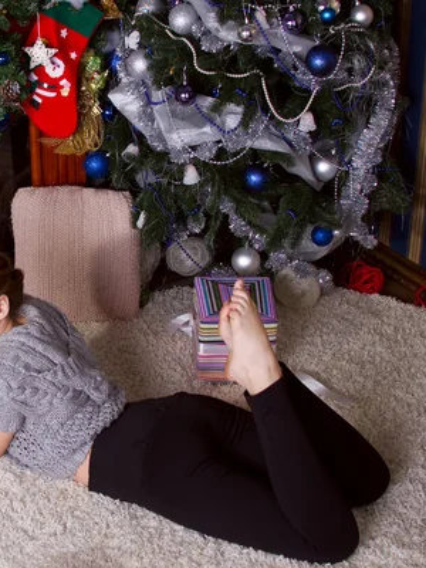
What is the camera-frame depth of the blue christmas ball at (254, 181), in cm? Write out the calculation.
Opposite edges: (255, 165), (255, 192)
Real size parallel to the image plane ≈ 8.2 cm
Apparent size = 192 - 165 = 27 px
Focal length ≈ 990 px
Depth = focal length * real size / apparent size = 990 * 8.2 / 27 = 300.7 cm
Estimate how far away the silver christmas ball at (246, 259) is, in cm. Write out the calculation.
Opposite edges: (231, 261), (261, 261)
Real size parallel to the image plane ≈ 9.9 cm
Apparent size = 261 - 231 = 30 px
Depth = focal length * real size / apparent size = 990 * 9.9 / 30 = 326.7 cm
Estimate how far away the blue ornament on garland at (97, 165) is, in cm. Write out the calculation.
Opposite edges: (95, 151), (95, 180)
Real size parallel to the image plane ≈ 9.2 cm
Apparent size = 180 - 151 = 29 px
Depth = focal length * real size / apparent size = 990 * 9.2 / 29 = 314.1 cm
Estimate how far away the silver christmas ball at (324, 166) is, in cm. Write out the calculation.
Opposite edges: (311, 168), (338, 168)
Real size parallel to the image plane ≈ 8.4 cm
Apparent size = 338 - 311 = 27 px
Depth = focal length * real size / apparent size = 990 * 8.4 / 27 = 308.0 cm
